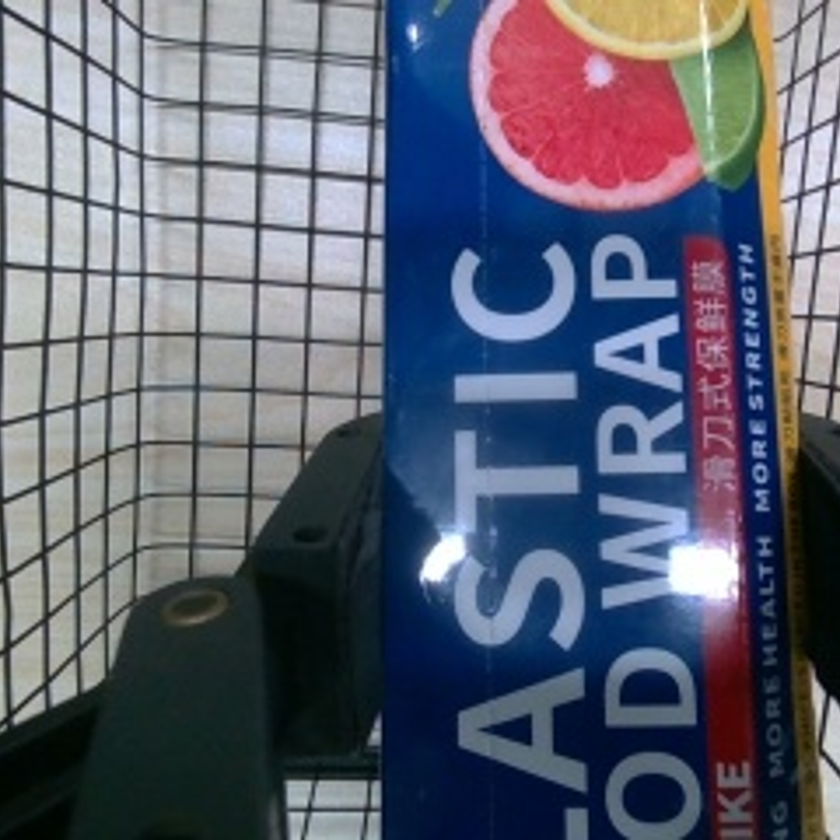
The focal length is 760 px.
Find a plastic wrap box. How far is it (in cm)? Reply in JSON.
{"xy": [582, 435], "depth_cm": 7.2}
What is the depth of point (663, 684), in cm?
7.0
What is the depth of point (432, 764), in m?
0.070
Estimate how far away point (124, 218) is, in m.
0.173
